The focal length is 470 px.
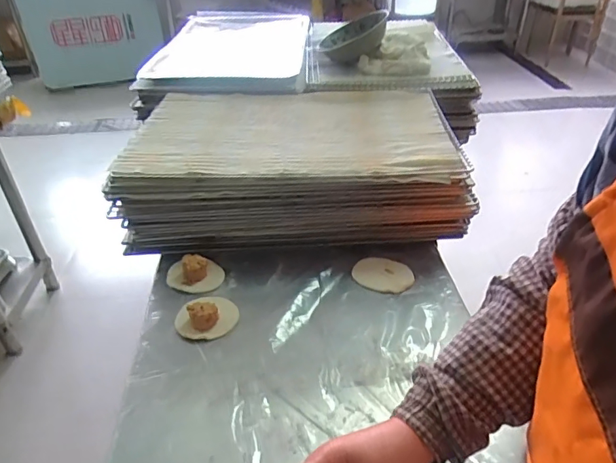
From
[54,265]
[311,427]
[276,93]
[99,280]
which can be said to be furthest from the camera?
[99,280]

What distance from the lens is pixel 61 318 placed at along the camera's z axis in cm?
176.2

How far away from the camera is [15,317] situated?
62.79 inches

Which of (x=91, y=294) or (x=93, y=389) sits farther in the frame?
(x=91, y=294)

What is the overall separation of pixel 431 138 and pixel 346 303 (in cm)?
35.7

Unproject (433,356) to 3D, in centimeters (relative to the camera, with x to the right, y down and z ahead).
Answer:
(16.7, 16.6, 63.1)

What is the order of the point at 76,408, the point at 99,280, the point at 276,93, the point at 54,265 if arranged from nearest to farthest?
the point at 276,93
the point at 76,408
the point at 54,265
the point at 99,280

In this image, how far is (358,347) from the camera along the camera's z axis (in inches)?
26.20

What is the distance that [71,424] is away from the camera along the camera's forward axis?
142.9cm

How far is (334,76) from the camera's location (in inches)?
48.83

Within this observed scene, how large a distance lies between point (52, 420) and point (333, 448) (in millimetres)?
1370

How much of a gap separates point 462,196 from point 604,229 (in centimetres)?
57.1

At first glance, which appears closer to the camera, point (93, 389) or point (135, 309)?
point (93, 389)

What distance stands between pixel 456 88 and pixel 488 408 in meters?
0.94

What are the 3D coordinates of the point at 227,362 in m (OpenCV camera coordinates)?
(-0.110, 0.179, 0.646)

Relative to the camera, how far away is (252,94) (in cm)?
105.8

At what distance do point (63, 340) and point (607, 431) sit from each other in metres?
1.81

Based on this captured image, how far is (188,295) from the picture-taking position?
748mm

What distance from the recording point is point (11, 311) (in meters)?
1.58

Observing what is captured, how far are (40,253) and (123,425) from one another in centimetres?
148.0

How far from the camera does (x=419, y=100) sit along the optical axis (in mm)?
1068

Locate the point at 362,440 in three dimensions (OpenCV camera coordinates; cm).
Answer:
(4.3, 16.2, 36.8)

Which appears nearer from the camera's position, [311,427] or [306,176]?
[311,427]
